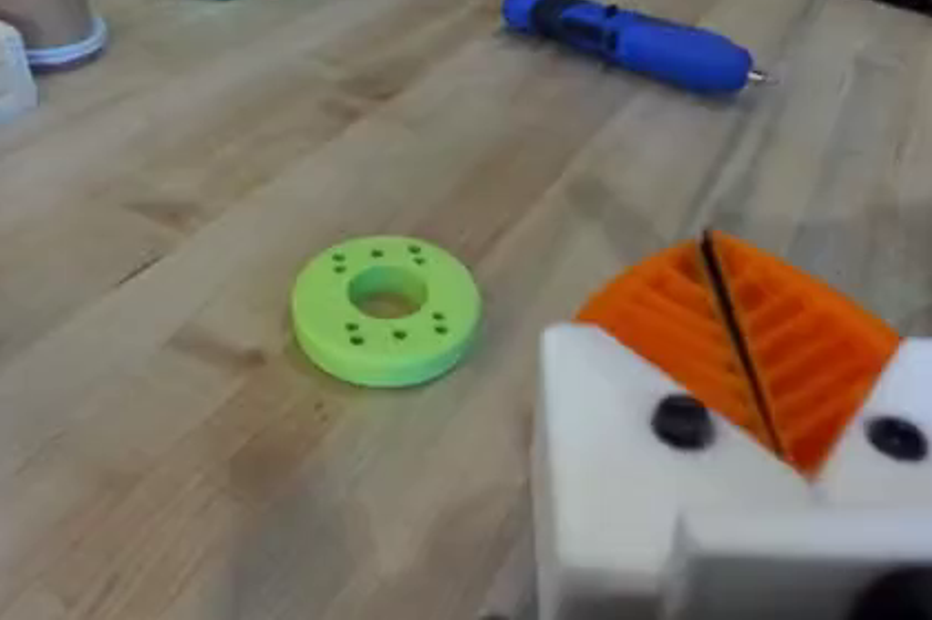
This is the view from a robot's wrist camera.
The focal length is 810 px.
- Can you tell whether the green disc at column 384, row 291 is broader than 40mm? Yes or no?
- yes
